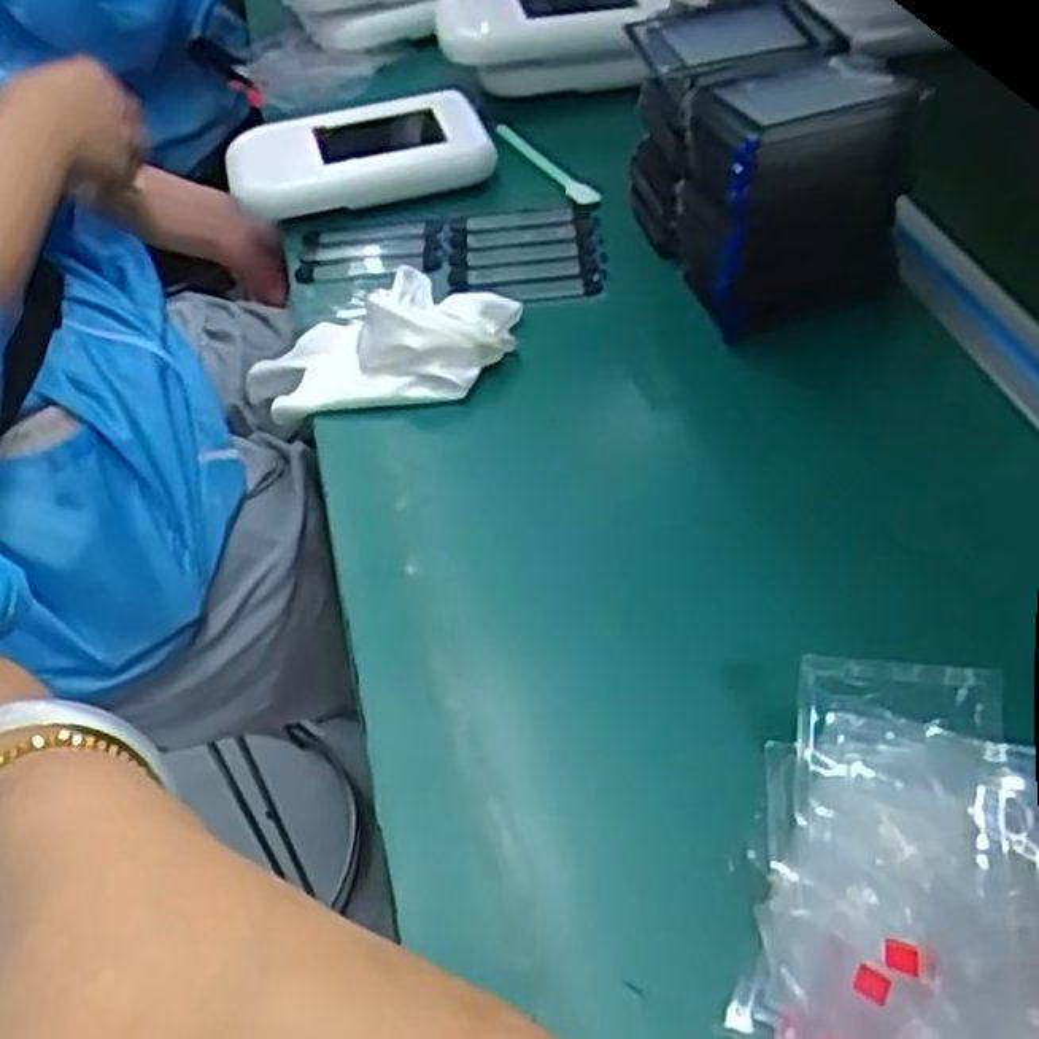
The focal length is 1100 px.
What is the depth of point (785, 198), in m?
0.507
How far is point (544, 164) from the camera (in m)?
0.667
